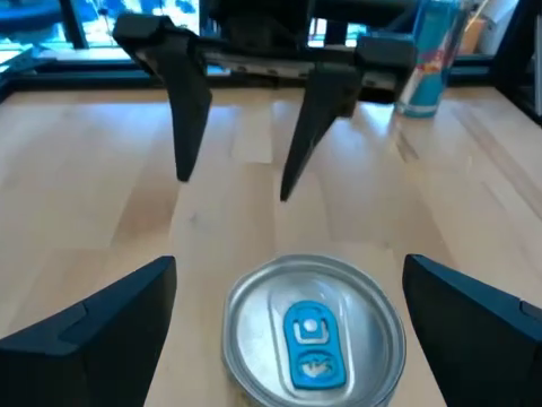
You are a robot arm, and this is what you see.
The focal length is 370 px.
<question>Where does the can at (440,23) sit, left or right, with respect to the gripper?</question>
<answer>right</answer>
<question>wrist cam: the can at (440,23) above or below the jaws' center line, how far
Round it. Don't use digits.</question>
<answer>up by eleven centimetres</answer>
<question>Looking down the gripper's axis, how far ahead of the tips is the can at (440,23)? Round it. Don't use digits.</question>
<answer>thirty-four centimetres</answer>
